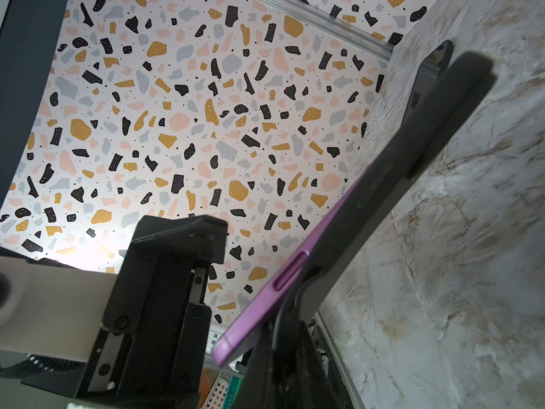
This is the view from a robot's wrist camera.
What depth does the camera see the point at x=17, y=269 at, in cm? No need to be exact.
14 cm
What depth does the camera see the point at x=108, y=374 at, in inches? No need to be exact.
6 in
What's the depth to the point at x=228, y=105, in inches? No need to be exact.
28 in
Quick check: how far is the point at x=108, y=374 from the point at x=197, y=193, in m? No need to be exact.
0.61 m
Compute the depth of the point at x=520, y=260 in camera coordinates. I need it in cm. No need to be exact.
18 cm
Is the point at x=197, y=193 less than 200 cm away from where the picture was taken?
yes
